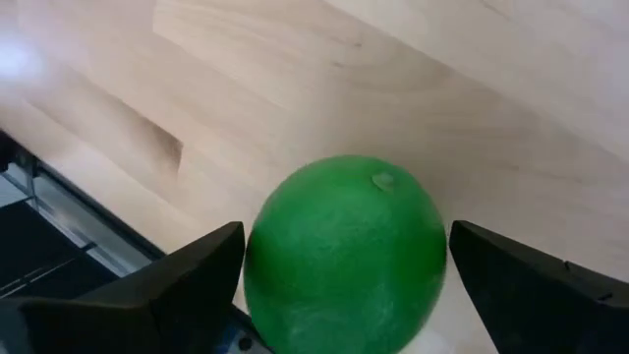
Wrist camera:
camera proximity the point at (152, 53) vs the point at (568, 324): The point at (568, 324)
the point at (115, 24) camera range: 16 cm
depth reading for the point at (72, 140): 22 cm
further back: the point at (73, 99) or the point at (291, 145): The point at (73, 99)
the point at (412, 17) depth: 11 cm
